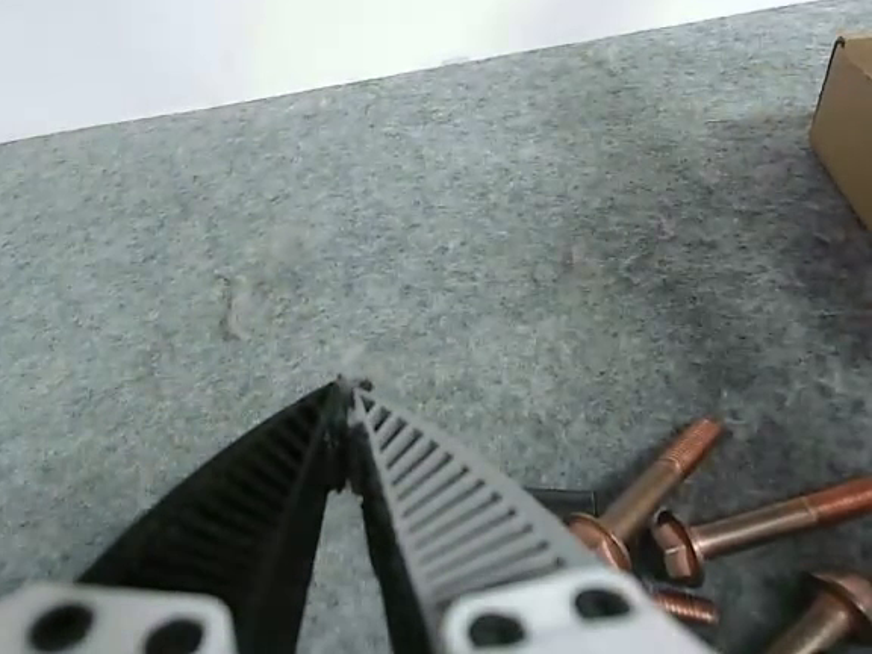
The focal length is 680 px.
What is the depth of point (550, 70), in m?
0.413
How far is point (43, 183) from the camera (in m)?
0.425
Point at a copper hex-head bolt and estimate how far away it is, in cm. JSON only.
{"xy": [604, 533], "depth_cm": 17.8}
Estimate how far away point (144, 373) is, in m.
0.287
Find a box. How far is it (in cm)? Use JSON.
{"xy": [843, 115], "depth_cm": 28.3}
